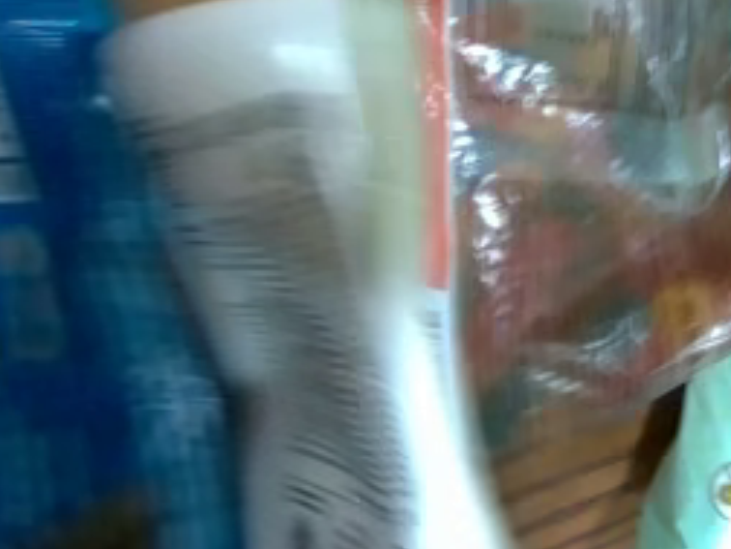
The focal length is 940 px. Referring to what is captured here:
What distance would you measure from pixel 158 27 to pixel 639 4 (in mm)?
83

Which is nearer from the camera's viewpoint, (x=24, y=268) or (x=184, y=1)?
(x=184, y=1)

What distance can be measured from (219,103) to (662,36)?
0.263 feet

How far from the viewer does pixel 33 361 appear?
182 mm

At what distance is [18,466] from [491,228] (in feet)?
0.309

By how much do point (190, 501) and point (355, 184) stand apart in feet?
0.256

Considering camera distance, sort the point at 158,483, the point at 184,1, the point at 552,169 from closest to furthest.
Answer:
the point at 184,1, the point at 552,169, the point at 158,483

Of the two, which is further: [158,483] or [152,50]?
[158,483]

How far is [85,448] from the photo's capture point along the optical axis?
187 millimetres

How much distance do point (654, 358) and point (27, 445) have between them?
11.5 centimetres

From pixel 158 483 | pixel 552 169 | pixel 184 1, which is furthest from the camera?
pixel 158 483

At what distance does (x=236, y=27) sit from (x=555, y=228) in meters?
0.068

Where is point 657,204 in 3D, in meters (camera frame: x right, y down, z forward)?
(0.055, -0.013, 0.172)

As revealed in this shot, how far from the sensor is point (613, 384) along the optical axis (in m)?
0.179

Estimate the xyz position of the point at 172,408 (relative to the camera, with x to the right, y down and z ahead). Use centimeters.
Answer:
(-3.4, 2.4, 18.7)

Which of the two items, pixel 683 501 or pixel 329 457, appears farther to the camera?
pixel 683 501

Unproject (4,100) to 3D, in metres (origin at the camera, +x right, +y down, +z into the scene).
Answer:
(-0.062, -0.031, 0.176)

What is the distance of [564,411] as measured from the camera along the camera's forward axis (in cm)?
18.1

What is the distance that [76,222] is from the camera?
18.1 cm

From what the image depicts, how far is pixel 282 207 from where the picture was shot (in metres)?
0.145

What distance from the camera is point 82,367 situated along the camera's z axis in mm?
184

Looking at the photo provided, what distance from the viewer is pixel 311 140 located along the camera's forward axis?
0.466 ft

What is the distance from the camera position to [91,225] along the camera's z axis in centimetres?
18.2
